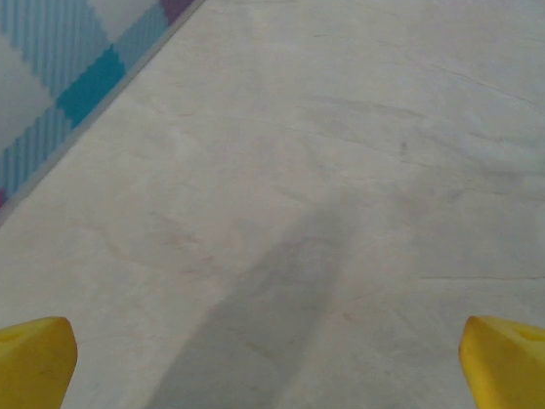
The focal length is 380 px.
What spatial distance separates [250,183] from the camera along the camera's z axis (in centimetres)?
23.1

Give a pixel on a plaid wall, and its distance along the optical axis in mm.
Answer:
(45, 66), 318 mm

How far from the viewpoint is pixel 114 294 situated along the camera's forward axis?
202 mm

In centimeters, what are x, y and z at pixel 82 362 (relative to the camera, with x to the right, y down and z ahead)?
(-9.2, 7.6, 18.3)

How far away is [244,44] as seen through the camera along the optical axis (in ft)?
1.041

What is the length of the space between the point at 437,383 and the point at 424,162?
11.7 centimetres

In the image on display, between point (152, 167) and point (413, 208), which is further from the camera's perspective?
point (152, 167)

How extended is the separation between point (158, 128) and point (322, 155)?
0.121 metres

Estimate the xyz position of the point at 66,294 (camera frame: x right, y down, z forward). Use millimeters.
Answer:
(-112, 49, 207)

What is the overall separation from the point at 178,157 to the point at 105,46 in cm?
20.0

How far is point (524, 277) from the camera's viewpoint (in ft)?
0.576

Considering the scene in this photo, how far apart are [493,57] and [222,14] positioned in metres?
0.232

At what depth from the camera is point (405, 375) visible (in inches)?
6.33

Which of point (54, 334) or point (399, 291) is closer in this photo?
point (54, 334)

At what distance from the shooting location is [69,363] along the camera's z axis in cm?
9.2

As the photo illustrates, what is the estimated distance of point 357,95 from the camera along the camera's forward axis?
0.854 ft

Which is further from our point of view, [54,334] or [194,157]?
[194,157]

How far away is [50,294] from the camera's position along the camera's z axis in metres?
0.208
